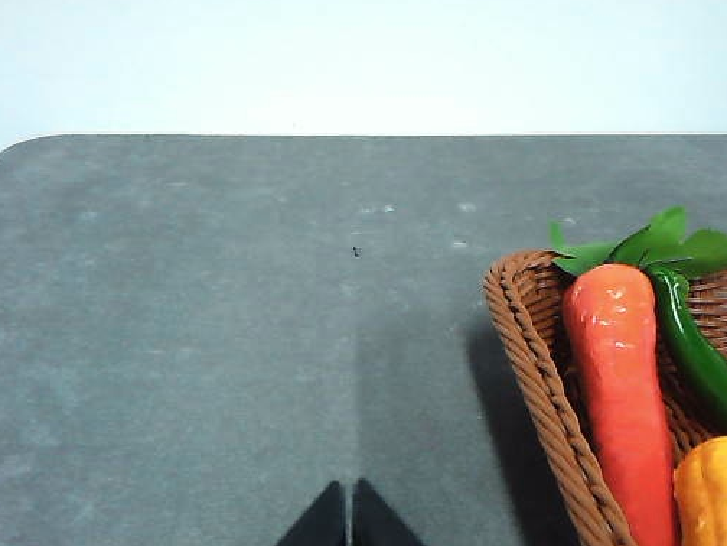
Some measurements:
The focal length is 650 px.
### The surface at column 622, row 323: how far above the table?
2.5 inches

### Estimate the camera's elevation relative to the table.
8.4 inches

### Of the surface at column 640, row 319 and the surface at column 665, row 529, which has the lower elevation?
the surface at column 665, row 529

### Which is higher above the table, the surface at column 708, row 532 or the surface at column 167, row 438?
the surface at column 708, row 532

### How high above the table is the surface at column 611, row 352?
2.2 inches

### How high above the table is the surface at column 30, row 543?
0.0 inches

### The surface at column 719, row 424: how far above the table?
0.9 inches

